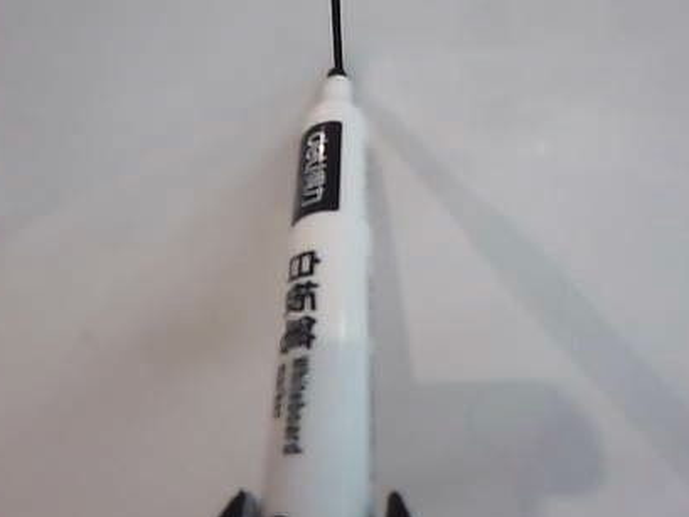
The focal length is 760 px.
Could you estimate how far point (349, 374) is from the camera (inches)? 4.9 in.
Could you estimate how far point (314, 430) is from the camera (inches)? 4.4 in.
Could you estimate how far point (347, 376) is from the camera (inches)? 4.9 in.
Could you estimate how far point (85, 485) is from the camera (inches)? 16.5 in.
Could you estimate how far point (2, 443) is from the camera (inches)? 17.2 in.
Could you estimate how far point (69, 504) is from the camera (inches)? 16.7 in.
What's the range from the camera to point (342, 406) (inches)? 4.6 in.
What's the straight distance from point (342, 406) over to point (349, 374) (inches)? 0.3 in.
